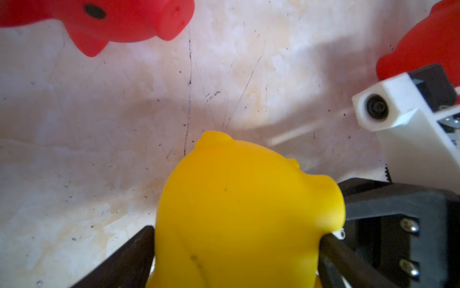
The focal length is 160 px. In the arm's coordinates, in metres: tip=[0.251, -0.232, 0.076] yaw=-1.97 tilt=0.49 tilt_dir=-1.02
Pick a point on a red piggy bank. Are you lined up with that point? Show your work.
Red piggy bank: pixel (98, 22)
Where the gripper would land: (211, 192)
Offset right in the picture ≈ -0.064 m
Offset up in the picture ≈ 0.104 m
Picture right, in the arm's axes = (cos(yaw), sin(yaw)) = (cos(-1.97), sin(-1.97)) = (-0.389, -0.921)
Picture up, in the arm's axes = (-sin(yaw), cos(yaw)) = (0.921, -0.389)
Move = offset right × picture right + offset up × picture up = -0.064 × (-0.389, -0.921) + 0.104 × (0.921, -0.389) = (0.121, 0.018) m
New position = tip + move = (0.251, -0.232) + (0.121, 0.018) = (0.372, -0.214) m
Distance to move = √(0.121² + 0.018²) = 0.122 m
Lined up (within 0.02 m)? 0.122 ≥ 0.02, so no
